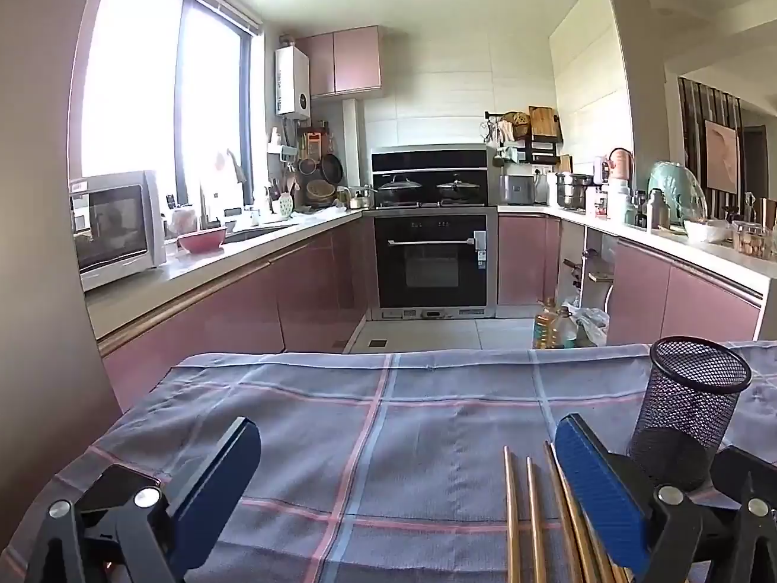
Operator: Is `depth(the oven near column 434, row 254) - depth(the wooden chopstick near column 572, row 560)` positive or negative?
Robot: Positive.
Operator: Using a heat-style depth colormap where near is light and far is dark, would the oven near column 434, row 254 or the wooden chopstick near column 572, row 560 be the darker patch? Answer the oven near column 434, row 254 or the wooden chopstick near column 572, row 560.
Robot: The oven.
